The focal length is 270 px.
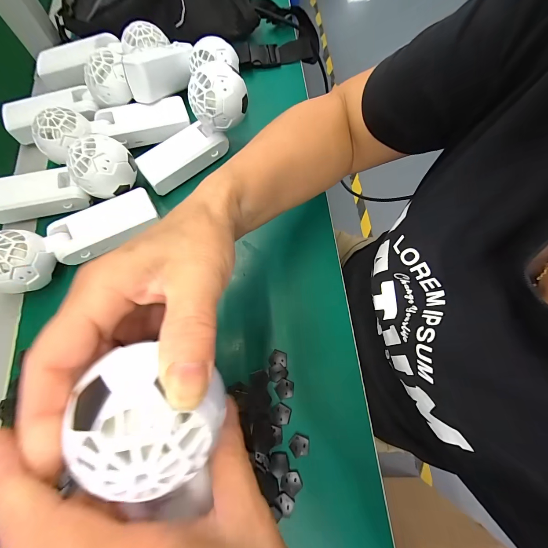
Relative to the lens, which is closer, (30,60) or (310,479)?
(310,479)

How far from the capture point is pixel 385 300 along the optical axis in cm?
22.5

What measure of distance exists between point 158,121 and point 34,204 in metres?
0.17

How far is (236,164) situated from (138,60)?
23.3cm

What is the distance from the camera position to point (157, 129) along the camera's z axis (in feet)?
1.09

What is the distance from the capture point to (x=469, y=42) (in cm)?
16.7

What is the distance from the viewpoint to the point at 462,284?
17.8 cm

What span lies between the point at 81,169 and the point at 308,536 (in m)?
0.39

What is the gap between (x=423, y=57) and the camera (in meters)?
0.20

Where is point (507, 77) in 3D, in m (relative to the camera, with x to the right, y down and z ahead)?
(0.129, -0.109, 0.151)

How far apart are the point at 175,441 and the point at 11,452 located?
0.06 m

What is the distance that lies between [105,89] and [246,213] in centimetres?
28.4

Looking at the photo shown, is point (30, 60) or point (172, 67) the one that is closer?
point (172, 67)

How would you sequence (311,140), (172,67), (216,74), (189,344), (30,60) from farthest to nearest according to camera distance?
(30,60), (172,67), (216,74), (311,140), (189,344)

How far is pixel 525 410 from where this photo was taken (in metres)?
0.14

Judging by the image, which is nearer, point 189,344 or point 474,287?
point 189,344

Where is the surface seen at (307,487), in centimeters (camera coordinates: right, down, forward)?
(3.0, 18.9, 24.3)

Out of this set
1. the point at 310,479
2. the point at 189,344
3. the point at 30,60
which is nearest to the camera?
the point at 189,344

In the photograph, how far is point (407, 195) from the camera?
0.43 m

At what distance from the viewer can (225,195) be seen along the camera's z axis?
0.17 metres

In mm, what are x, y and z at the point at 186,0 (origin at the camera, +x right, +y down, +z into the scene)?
(-119, -373, 372)

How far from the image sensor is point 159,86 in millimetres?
327

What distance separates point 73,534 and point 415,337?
195mm
